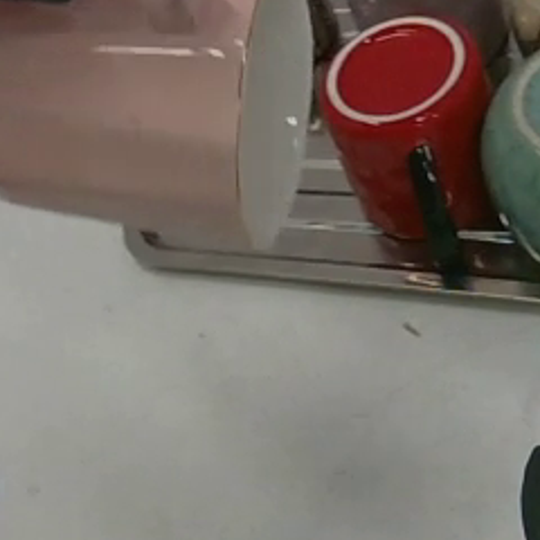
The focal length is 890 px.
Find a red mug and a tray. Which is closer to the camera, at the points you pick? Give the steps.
Red mug: pixel (406, 86), depth: about 42.5 cm
Tray: pixel (327, 244), depth: about 50.8 cm
Compare the depths: 42.5 < 50.8
Answer: red mug
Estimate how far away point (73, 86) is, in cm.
23.2
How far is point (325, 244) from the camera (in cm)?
50.8
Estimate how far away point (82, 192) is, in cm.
24.7
